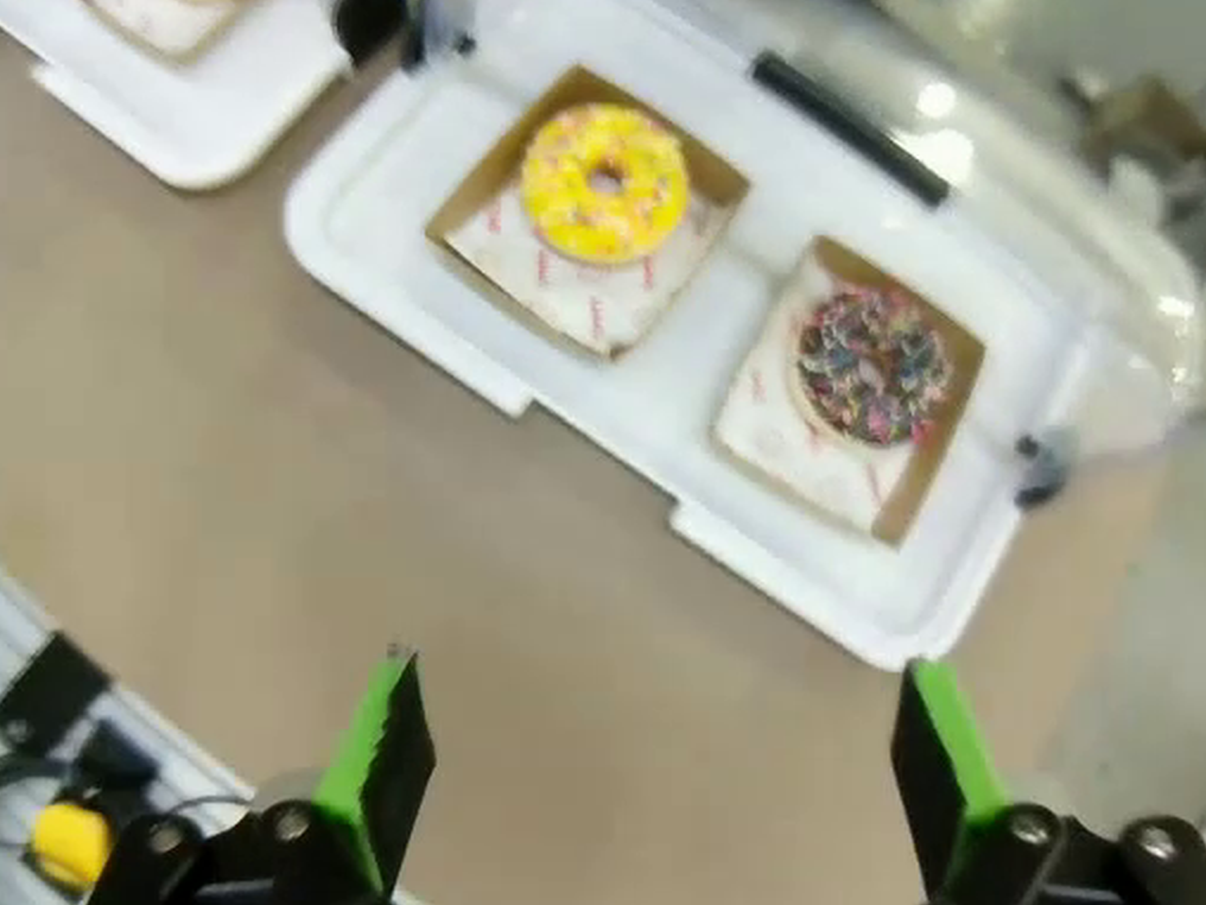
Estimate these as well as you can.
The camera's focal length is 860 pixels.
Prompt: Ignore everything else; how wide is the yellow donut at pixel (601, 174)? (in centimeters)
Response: 9.2 centimeters

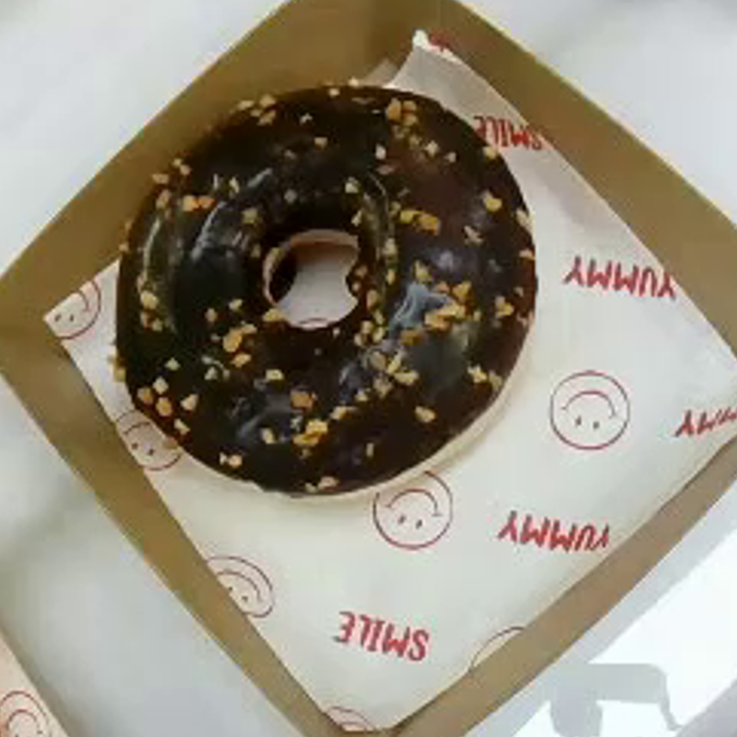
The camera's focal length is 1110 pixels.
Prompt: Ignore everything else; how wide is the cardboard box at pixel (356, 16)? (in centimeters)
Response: 15.0 centimeters

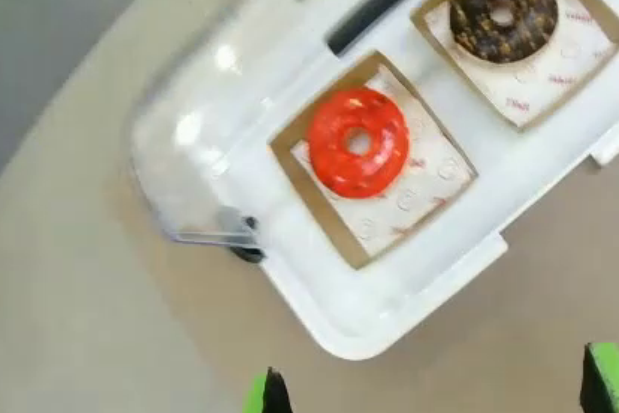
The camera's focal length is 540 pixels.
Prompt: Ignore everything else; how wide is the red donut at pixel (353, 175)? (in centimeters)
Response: 8.4 centimeters

